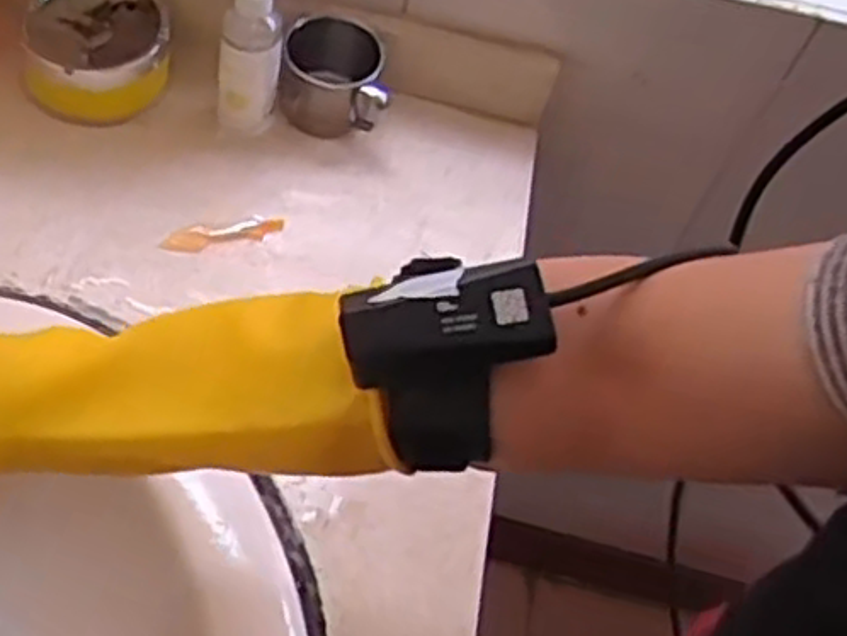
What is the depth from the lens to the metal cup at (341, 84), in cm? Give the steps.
Edge pixels: (334, 15), (334, 139)
Actual size across the view ~ 8.5 cm
Size in pixels = 139 - 15 = 124 px
Focal length ~ 1030 px
Distance from the camera = focal length * actual size / size in pixels = 1030 * 8.5 / 124 = 70.6 cm
